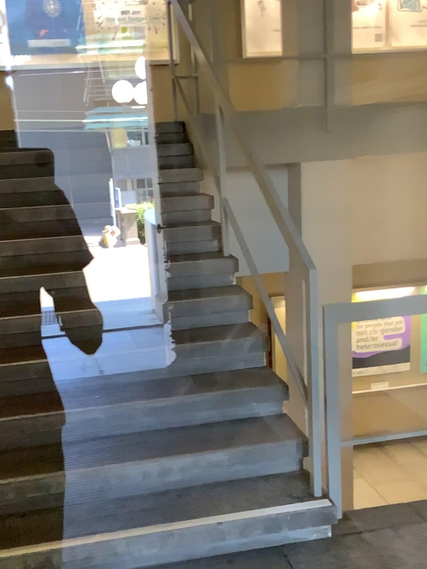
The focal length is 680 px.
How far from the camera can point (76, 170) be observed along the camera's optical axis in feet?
15.6

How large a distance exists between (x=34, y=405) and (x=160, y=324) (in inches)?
86.3

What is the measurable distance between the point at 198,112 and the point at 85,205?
37.8 inches

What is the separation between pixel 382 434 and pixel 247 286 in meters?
1.08

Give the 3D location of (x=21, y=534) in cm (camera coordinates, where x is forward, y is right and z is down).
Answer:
(262, -76, 98)

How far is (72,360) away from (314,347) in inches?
47.8

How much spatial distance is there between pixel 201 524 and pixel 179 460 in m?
0.36

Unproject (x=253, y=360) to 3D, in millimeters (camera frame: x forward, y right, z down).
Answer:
(3440, 201, 383)

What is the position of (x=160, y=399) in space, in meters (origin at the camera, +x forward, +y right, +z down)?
(3.19, -0.25, 0.54)

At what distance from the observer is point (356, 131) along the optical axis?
503 cm

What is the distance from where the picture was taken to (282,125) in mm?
4821

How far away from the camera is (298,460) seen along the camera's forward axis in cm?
302

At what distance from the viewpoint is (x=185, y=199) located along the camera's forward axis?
14.5 feet

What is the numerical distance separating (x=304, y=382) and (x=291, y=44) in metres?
2.78

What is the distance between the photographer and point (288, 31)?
15.7 ft

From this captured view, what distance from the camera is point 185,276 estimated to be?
3900 mm

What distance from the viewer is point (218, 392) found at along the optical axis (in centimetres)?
325

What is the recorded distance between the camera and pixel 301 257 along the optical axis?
2.73m
